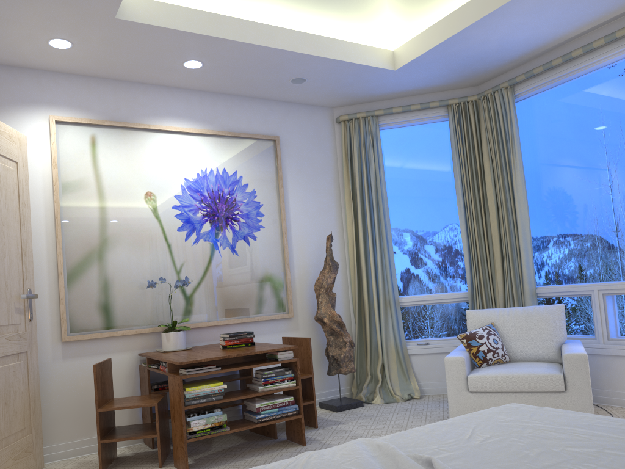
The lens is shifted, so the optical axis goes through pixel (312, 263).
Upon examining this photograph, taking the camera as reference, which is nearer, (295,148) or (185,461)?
(185,461)

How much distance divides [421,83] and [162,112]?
79.6 inches

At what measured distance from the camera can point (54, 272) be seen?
345 centimetres

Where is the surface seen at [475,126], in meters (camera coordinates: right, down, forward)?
(1.33, -1.12, 4.42)

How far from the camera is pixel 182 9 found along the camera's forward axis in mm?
3175

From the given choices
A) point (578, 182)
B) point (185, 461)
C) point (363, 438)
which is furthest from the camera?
point (578, 182)

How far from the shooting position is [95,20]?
297 cm

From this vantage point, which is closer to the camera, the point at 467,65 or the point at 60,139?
the point at 60,139

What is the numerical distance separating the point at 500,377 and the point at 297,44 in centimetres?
247

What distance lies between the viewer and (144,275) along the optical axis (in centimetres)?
374

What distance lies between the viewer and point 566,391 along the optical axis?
3.07m

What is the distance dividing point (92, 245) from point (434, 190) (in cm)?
273

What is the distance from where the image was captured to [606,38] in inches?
136

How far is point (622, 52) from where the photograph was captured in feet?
11.4

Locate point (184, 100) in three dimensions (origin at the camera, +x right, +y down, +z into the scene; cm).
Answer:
(-95, -121, 401)

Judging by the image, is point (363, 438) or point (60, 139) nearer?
point (363, 438)

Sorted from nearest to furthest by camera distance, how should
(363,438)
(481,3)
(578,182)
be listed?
(363,438)
(481,3)
(578,182)

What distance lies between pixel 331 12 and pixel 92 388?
2973 millimetres

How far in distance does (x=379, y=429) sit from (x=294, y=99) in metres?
2.66

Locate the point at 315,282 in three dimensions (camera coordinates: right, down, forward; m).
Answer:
(0.02, 0.15, 4.26)

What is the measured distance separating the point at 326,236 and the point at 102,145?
1.78 m

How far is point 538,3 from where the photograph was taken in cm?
319

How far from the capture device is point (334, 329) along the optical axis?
4.21 m
